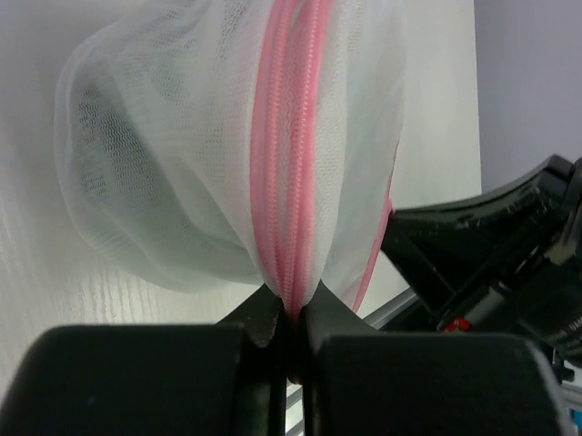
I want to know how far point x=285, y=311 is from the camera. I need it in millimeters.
approximately 93 millimeters

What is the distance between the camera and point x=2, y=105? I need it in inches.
approximately 6.5 inches

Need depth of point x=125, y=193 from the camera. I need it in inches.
approximately 6.7 inches

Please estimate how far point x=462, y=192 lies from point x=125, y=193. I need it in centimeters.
approximately 51.2 centimeters

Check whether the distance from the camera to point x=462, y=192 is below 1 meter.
yes

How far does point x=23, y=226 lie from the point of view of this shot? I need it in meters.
approximately 0.171 meters

